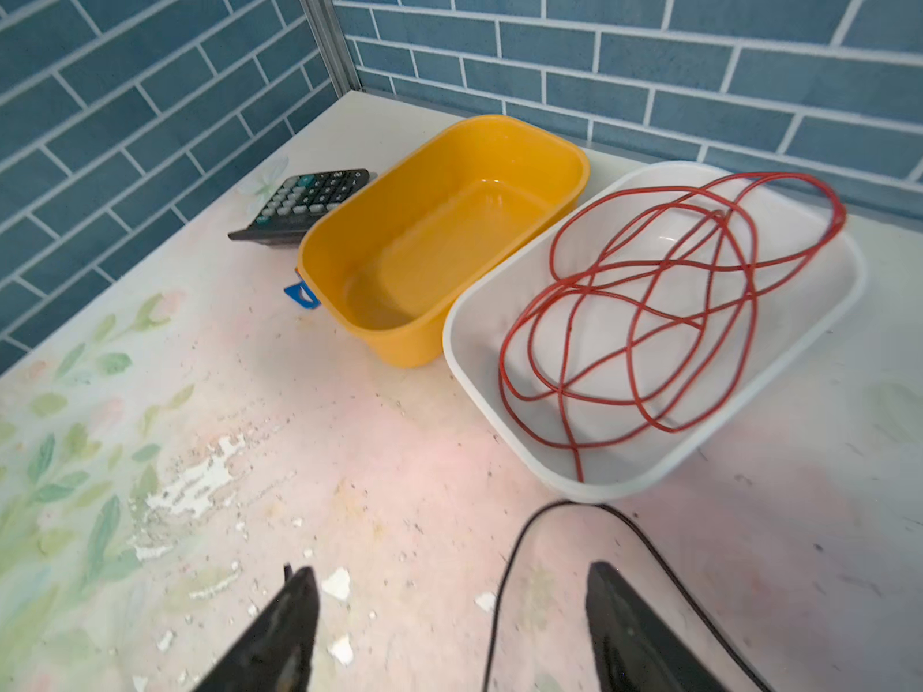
What is the Euclidean distance from the gripper fingertips to the white tray at column 604, row 492? -> ~5.0 in
